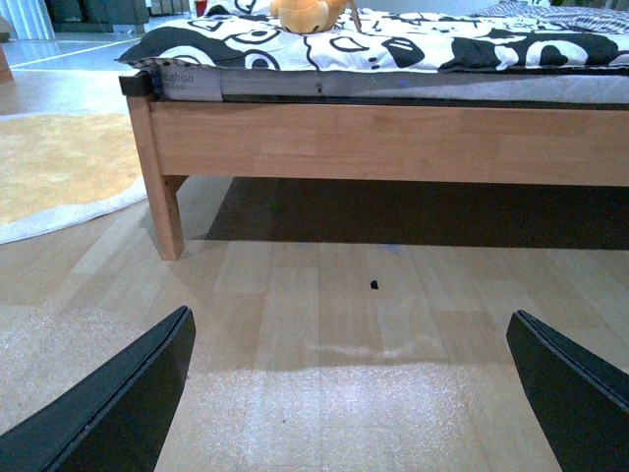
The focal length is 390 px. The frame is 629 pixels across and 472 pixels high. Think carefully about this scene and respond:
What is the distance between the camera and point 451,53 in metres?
0.737

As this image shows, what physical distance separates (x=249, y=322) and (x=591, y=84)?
83.6 cm

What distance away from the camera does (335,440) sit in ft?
1.992

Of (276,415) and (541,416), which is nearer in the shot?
(541,416)

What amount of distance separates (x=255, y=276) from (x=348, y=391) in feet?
1.249

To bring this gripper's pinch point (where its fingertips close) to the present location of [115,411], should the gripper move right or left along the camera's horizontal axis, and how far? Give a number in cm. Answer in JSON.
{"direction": "left", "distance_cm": 4.3}

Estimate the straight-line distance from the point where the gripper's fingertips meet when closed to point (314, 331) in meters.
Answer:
0.727

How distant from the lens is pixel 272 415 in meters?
0.638

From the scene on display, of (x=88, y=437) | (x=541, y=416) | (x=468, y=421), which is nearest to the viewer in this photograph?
(x=88, y=437)

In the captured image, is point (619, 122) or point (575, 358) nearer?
point (575, 358)

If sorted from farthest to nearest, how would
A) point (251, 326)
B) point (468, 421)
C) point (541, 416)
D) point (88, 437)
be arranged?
1. point (251, 326)
2. point (468, 421)
3. point (541, 416)
4. point (88, 437)

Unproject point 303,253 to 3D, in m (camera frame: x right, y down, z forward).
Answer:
(-0.029, 0.030, 1.039)

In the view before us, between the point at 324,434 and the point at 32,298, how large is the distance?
708 millimetres

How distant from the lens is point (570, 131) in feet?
2.616

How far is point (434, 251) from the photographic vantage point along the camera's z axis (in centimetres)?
106.9

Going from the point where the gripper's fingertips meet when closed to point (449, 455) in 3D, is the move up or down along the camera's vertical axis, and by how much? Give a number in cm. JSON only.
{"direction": "down", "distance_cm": 30.2}

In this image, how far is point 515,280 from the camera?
974mm

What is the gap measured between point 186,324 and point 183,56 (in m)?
0.740

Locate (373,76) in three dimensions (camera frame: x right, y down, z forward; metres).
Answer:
(0.115, -0.318, 0.752)

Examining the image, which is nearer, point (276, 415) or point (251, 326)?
point (276, 415)

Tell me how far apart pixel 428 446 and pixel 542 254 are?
71.5 cm

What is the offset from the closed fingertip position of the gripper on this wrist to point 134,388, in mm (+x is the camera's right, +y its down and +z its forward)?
(-43, 6, -29)

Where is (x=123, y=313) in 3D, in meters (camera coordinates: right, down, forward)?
(-0.405, 0.152, 0.829)

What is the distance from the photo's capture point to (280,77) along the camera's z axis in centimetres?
74.6

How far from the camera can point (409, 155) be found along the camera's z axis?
81.7 centimetres

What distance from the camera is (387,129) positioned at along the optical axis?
0.795 metres

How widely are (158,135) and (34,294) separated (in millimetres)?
460
